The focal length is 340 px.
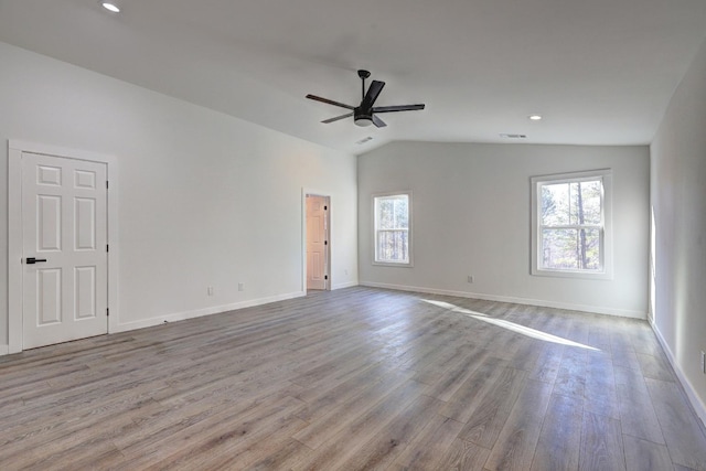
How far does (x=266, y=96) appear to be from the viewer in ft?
15.9

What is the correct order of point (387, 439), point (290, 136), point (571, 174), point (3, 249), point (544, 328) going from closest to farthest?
point (387, 439) < point (3, 249) < point (544, 328) < point (571, 174) < point (290, 136)

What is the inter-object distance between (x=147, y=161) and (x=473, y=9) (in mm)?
4228

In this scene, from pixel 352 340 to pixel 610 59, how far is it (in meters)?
3.43

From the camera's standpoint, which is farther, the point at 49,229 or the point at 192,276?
the point at 192,276

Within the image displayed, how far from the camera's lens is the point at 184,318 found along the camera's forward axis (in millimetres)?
4852

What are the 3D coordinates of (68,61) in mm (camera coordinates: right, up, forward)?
(-3171, 1946, 3822)

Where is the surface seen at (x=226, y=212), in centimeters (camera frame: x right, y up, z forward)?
(-200, 37, 542)

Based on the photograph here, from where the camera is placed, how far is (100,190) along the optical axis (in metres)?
4.13

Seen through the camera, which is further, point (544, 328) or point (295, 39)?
point (544, 328)

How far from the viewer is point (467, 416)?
2271 mm

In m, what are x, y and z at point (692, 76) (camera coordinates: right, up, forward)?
(2.46, 1.15, 2.48)

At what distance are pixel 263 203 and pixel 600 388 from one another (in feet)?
16.8

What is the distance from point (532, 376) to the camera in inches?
115

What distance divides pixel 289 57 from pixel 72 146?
271 centimetres

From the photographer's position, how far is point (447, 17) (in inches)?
92.7

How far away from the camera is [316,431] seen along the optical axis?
2.09 metres

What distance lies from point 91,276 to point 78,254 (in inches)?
11.4

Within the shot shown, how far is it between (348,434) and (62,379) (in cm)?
252

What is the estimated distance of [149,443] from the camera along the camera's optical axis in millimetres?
1969

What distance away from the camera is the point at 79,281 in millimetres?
3984

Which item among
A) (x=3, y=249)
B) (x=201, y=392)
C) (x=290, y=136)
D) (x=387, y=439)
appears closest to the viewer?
(x=387, y=439)

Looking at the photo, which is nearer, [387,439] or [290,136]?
[387,439]
